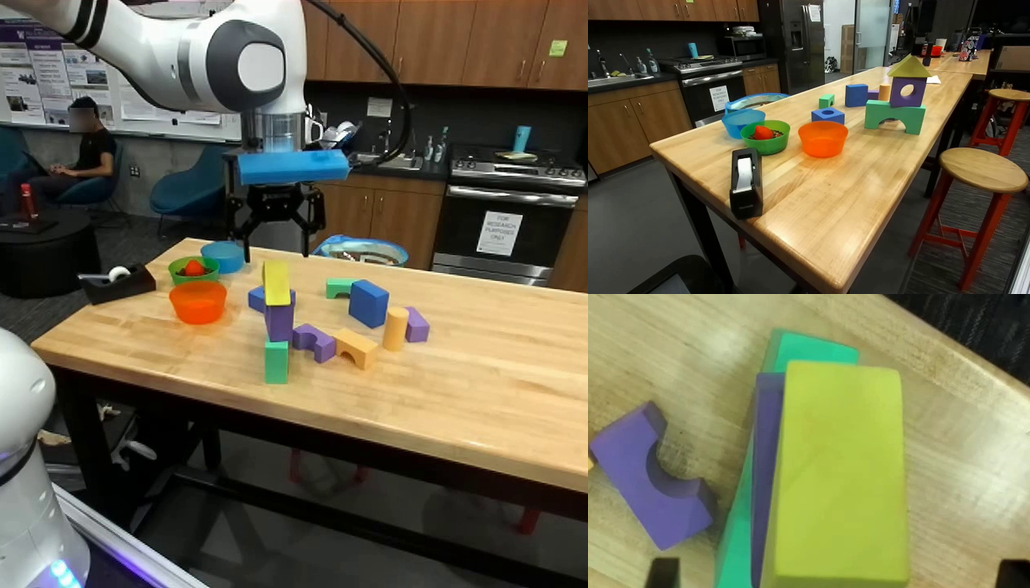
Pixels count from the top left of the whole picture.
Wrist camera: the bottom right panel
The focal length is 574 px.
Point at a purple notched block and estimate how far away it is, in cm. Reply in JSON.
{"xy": [645, 477], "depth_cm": 32.1}
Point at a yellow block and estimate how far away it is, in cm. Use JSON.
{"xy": [840, 477], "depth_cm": 16.7}
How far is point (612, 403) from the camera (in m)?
0.346
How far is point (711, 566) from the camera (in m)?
0.382
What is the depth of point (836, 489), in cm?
16.5
